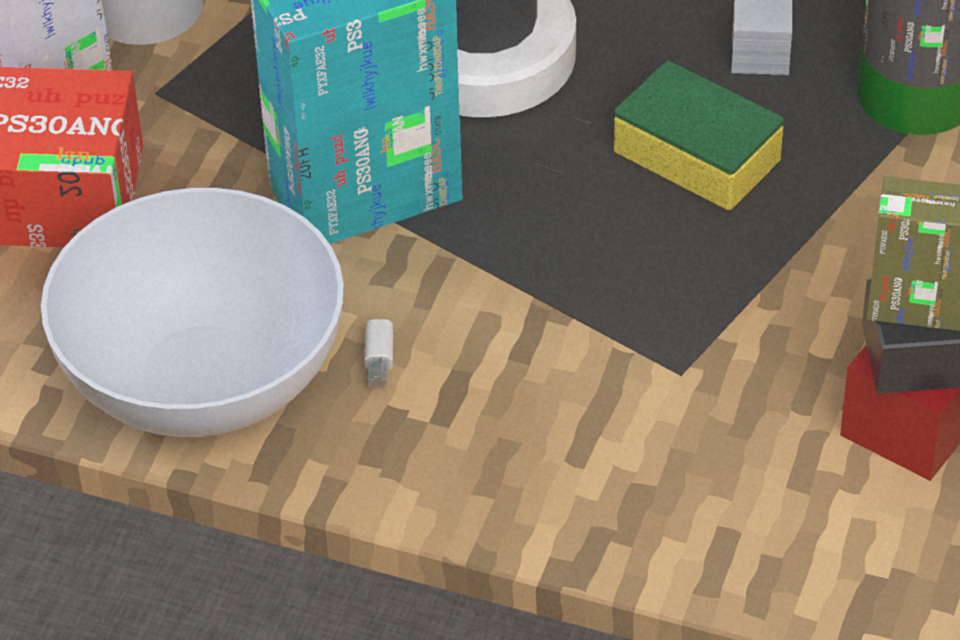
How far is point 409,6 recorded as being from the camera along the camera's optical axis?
170.3 cm

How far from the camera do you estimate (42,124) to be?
179.5 cm

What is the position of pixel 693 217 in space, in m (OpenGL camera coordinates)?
(0.130, 0.062, -1.822)

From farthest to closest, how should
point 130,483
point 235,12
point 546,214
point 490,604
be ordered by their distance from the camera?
1. point 490,604
2. point 235,12
3. point 546,214
4. point 130,483

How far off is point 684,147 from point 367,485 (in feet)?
0.98

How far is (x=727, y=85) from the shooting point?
1.90 metres

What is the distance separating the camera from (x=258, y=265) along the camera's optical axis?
5.792 ft

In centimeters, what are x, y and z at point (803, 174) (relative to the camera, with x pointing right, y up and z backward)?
(19.9, 9.0, -184.5)

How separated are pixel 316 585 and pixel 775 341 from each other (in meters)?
1.14

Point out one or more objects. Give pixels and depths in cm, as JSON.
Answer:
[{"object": "cube", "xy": [762, 36], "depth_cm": 188.3}, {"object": "plug", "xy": [378, 351], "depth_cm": 173.5}]

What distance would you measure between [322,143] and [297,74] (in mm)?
61

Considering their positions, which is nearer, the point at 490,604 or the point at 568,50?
the point at 568,50

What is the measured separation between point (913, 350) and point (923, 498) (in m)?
0.10

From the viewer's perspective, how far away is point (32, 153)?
177.8cm

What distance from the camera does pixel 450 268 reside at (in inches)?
70.80

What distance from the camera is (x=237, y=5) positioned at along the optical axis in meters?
1.96

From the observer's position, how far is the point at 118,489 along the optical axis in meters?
1.71

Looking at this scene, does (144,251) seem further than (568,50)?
No
